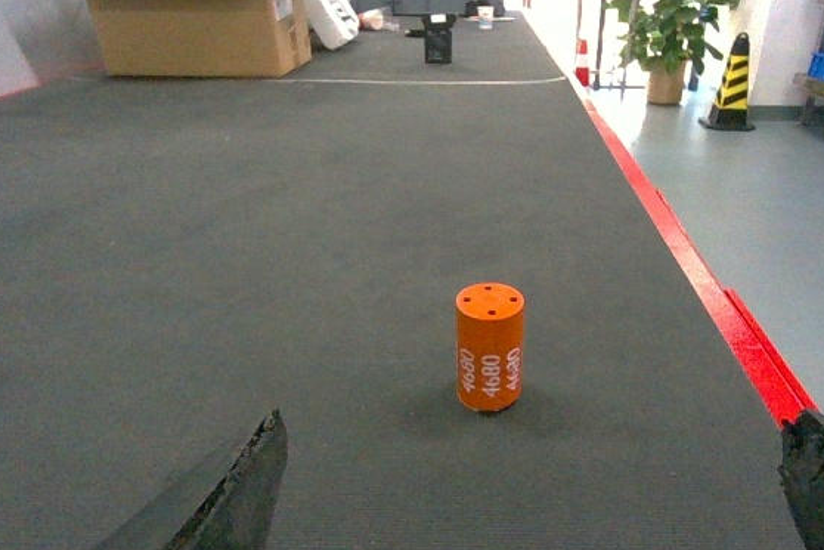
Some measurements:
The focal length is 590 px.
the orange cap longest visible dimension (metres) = 0.09
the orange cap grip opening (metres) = 0.04
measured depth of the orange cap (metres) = 0.38
